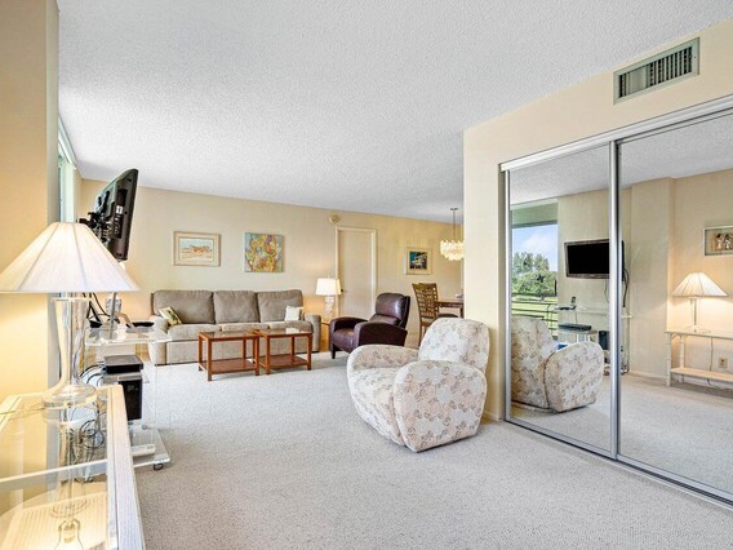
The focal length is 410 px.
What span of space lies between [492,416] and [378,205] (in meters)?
4.42

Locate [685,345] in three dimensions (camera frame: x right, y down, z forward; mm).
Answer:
(1870, 412, 2483)

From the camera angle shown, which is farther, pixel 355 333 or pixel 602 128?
pixel 355 333

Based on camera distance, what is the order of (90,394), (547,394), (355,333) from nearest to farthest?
(90,394)
(547,394)
(355,333)

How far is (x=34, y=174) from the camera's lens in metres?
1.65

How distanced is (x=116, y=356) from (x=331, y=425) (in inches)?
66.1

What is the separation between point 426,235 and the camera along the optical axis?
28.0ft

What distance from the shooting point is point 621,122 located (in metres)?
2.50

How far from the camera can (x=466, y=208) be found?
142 inches

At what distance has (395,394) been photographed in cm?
258

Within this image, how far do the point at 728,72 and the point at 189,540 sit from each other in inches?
131

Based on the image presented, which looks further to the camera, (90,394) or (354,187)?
(354,187)

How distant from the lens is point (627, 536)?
1.83 m

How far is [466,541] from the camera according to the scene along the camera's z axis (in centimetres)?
178

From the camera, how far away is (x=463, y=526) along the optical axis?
189 centimetres

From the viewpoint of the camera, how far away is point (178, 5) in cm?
193

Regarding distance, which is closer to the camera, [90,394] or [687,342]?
[90,394]

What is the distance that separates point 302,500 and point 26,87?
222cm

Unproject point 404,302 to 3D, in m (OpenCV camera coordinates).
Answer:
(0.52, 0.38, 5.70)

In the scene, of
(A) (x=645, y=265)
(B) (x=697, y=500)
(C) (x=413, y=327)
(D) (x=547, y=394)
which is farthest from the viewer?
(C) (x=413, y=327)

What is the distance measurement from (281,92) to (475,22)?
1341mm

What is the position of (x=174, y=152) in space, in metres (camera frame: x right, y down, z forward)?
(-1.95, -1.24, 4.14)

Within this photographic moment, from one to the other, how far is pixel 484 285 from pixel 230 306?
3991 millimetres
